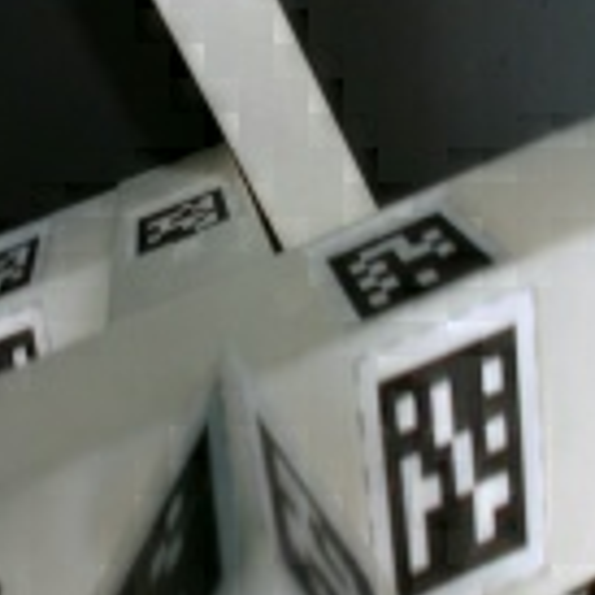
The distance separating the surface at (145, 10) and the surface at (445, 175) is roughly 8.8 cm.
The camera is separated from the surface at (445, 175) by 20.0 cm.
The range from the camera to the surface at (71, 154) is 17.7 cm.
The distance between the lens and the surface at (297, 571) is 6.5 cm.
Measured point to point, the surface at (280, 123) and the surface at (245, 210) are 1.8 cm apart.
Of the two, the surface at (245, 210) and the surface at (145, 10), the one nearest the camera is the surface at (245, 210).
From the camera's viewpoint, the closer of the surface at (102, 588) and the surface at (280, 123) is the surface at (102, 588).
